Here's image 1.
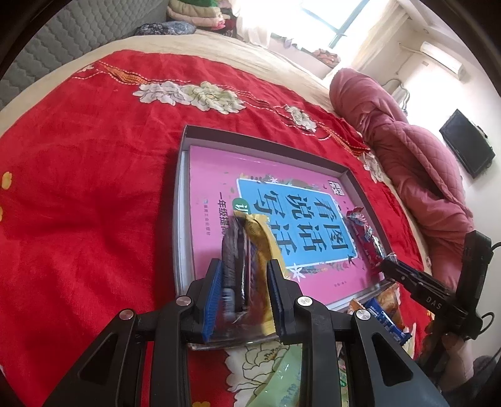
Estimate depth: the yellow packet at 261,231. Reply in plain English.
The yellow packet at 261,231 lies at roughly 6.2 inches from the camera.

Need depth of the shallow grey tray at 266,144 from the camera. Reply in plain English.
The range from the camera to the shallow grey tray at 266,144 is 10.1 inches.

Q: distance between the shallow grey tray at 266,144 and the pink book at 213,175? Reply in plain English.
Going straight from the shallow grey tray at 266,144 to the pink book at 213,175 covers 3.7 inches.

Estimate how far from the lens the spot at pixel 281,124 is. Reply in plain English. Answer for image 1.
The distance from the camera to the spot at pixel 281,124 is 13.5 inches.

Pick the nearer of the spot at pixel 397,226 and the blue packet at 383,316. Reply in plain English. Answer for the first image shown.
In the comparison between the spot at pixel 397,226 and the blue packet at 383,316, the closer to the camera is the blue packet at 383,316.

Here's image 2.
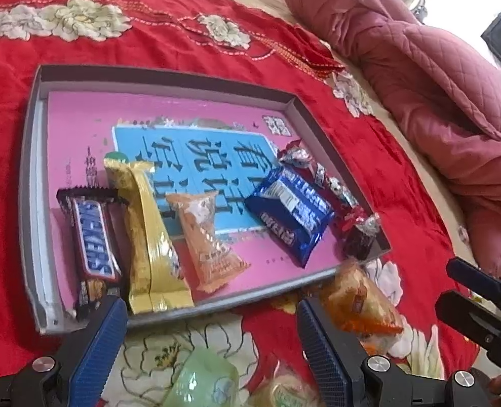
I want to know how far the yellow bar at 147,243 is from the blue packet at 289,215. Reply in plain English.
Between the yellow bar at 147,243 and the blue packet at 289,215, the distance is 4.9 inches.

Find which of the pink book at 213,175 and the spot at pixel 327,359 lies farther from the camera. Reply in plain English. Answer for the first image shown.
Out of the pink book at 213,175 and the spot at pixel 327,359, the one further from the camera is the pink book at 213,175.

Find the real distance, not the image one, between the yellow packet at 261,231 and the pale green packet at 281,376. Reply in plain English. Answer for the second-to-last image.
The Euclidean distance from the yellow packet at 261,231 to the pale green packet at 281,376 measures 5.1 inches.

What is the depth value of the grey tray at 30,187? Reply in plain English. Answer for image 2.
Seen from the camera, the grey tray at 30,187 lies at a depth of 6.3 inches.

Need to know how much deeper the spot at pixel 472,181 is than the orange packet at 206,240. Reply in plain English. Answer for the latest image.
The depth offset of the spot at pixel 472,181 relative to the orange packet at 206,240 is 14.3 inches.

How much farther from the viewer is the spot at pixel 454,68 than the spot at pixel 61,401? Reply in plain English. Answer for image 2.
From the camera, the spot at pixel 454,68 is more distant than the spot at pixel 61,401 by 20.0 inches.

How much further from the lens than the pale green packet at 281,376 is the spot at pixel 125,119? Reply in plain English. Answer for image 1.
The distance from the camera to the spot at pixel 125,119 minus the distance to the pale green packet at 281,376 comes out to 3.1 inches.

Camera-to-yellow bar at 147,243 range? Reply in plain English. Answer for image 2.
From where the picture was taken, the yellow bar at 147,243 is about 6.5 inches away.

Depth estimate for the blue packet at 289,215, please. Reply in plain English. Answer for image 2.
From where the picture was taken, the blue packet at 289,215 is about 9.9 inches away.

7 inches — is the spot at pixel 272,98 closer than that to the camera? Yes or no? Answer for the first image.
no

